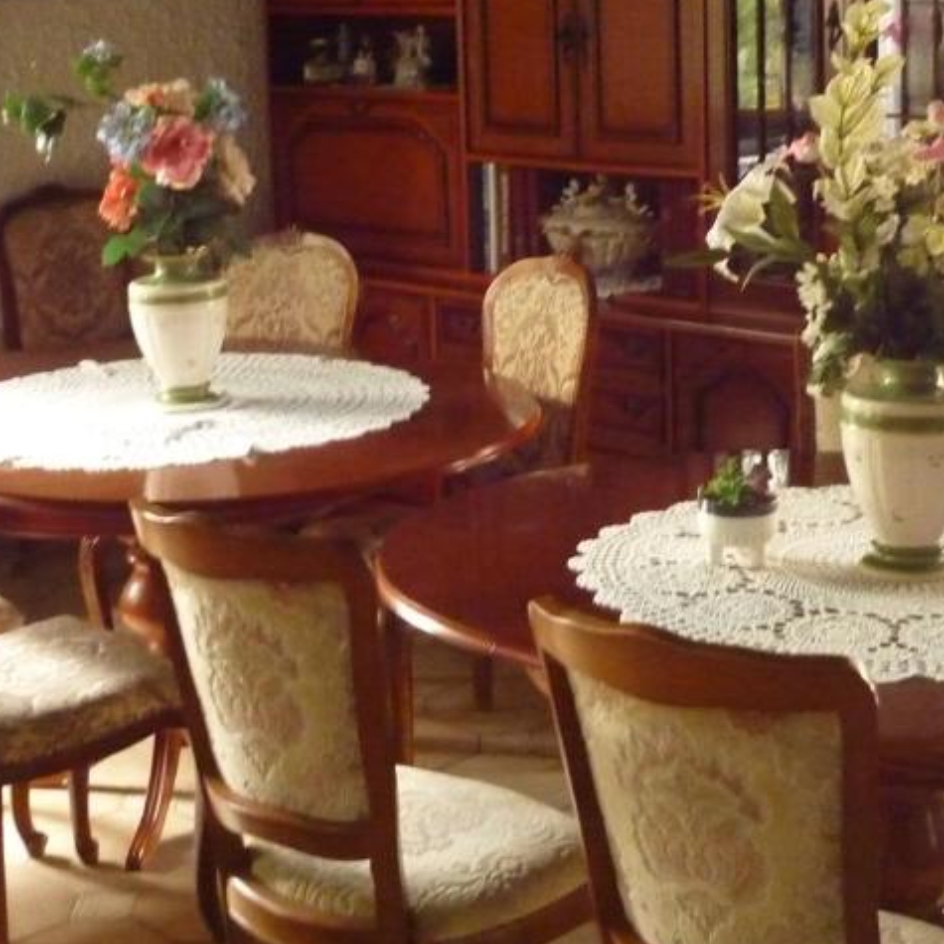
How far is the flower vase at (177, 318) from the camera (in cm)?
359.3
